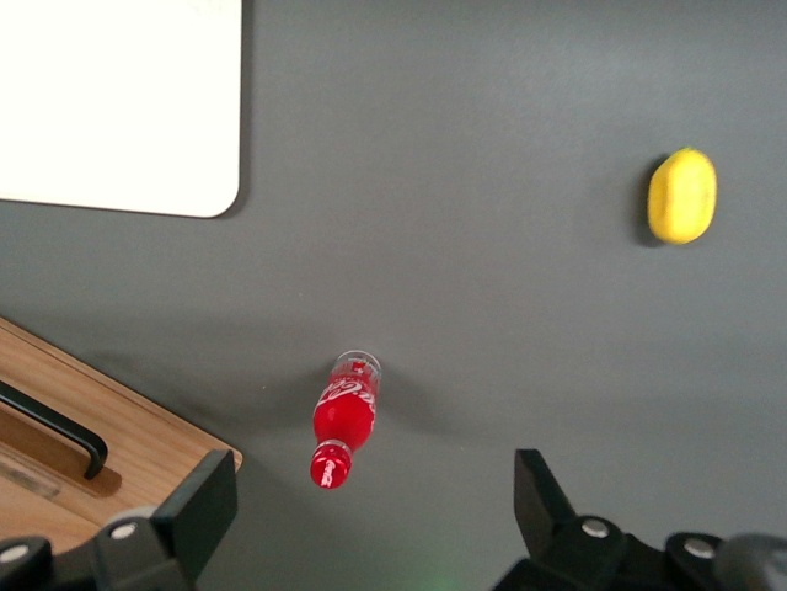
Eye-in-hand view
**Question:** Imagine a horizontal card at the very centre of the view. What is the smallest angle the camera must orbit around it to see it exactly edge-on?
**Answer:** About 77°.

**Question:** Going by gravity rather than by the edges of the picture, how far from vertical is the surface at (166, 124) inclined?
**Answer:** About 90°.

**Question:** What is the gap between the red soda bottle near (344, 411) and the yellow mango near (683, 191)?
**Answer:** About 29 centimeters.

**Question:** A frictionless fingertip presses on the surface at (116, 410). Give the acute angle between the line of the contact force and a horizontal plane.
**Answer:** About 5°.

